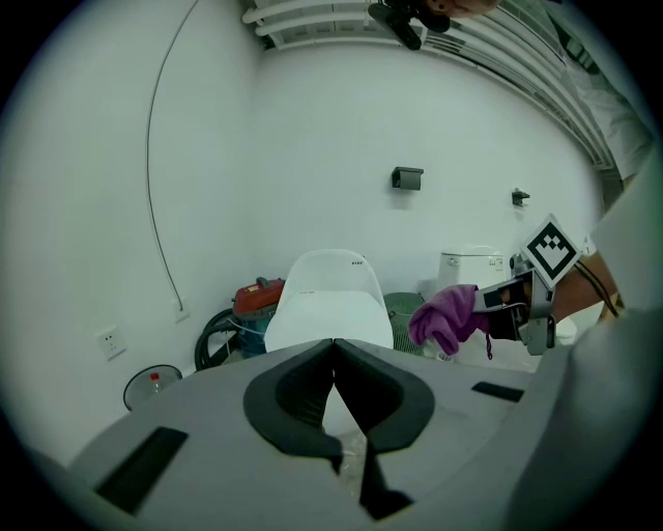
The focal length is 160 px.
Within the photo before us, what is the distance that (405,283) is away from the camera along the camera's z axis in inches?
40.82

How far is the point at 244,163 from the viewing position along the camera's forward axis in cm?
97.0

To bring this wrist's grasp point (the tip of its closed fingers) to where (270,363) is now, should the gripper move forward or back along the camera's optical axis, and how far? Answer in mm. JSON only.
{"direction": "back", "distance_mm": 37}

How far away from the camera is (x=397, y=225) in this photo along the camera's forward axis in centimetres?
98.0

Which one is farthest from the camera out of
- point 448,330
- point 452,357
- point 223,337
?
point 223,337

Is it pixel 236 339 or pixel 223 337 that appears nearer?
pixel 223 337

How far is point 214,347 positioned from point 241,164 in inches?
48.08

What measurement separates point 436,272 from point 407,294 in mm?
269

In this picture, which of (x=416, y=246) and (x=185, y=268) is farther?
(x=416, y=246)

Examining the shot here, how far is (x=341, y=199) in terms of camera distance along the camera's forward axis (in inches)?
38.61

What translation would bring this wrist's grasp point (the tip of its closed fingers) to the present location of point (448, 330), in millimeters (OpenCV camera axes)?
(152, 39, 67)

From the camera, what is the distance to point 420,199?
0.94 meters

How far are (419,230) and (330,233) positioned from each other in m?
0.60

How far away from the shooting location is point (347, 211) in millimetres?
991

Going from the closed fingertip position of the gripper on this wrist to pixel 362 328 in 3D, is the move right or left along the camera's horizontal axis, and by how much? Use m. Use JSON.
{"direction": "right", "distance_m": 0.079}

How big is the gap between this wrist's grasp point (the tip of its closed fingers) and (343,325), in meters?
0.35

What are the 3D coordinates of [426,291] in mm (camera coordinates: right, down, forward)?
(686, 208, 1030)

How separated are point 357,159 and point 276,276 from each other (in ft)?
3.26

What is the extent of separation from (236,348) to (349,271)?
884mm

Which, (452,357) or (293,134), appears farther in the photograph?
(293,134)

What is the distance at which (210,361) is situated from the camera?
2.003 feet

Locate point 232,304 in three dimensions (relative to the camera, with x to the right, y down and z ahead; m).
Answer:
(-0.657, 0.273, 0.923)

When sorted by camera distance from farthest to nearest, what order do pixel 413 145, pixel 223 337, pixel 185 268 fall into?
pixel 413 145
pixel 223 337
pixel 185 268

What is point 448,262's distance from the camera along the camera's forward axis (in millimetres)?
737

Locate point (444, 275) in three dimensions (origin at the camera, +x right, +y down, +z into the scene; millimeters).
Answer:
(635, 68, 768)

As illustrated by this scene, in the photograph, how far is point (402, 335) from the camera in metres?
0.77

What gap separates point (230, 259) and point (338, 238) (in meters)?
0.72
